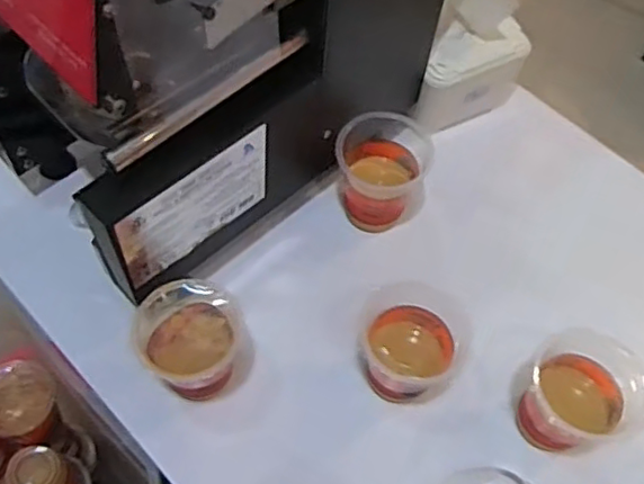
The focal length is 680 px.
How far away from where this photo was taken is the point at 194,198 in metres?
0.554

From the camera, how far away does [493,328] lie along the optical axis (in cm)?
68.4

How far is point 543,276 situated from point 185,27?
1.444ft

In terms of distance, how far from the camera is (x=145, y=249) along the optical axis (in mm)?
556

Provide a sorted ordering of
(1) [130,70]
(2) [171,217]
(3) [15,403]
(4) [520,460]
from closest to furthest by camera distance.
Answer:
(1) [130,70] < (2) [171,217] < (4) [520,460] < (3) [15,403]

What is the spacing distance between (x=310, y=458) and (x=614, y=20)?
2.056 m

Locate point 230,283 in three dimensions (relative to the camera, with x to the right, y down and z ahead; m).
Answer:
(-0.092, 0.041, 0.676)

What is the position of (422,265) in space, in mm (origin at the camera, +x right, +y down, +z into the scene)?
(103, 25, 710)

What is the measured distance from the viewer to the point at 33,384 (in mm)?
770

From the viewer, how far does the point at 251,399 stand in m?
0.629

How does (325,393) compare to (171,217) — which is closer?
(171,217)

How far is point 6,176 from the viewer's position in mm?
725

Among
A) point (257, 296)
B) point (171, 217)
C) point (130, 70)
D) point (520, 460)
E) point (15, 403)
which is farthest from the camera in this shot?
point (15, 403)

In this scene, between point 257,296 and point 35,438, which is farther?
point 35,438

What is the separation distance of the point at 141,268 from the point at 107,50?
202 mm

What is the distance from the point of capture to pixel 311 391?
640 millimetres

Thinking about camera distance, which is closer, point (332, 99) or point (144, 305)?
point (144, 305)

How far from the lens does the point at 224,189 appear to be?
58.0 cm

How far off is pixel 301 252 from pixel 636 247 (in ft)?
1.145

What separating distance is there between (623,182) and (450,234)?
0.198m

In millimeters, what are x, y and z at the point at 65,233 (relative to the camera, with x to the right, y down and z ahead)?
(-270, -9, 708)

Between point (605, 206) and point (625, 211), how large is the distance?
0.022 m

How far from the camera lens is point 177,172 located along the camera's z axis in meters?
0.520
